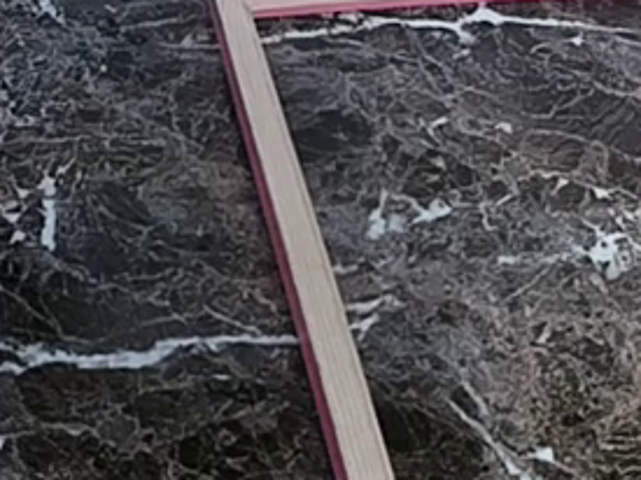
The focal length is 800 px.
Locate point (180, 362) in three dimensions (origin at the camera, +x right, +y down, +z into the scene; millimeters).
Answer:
(-56, 50, 318)

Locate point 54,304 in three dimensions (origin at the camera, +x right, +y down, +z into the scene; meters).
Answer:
(-0.110, 0.028, 0.321)

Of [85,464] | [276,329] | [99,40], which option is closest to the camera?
[85,464]

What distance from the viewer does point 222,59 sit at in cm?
40.5

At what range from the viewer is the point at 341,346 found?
0.31 metres

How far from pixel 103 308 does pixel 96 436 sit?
0.06m

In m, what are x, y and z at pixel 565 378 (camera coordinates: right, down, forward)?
(0.108, 0.062, 0.340)

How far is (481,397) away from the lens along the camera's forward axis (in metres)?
0.33

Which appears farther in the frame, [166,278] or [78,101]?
[78,101]

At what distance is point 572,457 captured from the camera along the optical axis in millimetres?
321

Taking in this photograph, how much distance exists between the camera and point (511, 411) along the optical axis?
12.94 inches

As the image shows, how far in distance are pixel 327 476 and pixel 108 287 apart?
0.12m

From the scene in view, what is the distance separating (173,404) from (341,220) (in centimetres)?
11.4

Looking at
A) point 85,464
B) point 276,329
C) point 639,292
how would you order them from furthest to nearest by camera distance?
point 639,292, point 276,329, point 85,464

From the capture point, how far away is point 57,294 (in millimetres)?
323

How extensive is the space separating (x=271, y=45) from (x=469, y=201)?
13.3 cm

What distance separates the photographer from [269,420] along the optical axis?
12.25 inches

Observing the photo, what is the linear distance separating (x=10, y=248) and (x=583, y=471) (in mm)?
263

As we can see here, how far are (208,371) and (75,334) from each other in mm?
56

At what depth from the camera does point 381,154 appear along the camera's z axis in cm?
38.8

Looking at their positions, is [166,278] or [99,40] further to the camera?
[99,40]

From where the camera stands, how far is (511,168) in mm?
396

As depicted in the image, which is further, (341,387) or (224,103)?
(224,103)
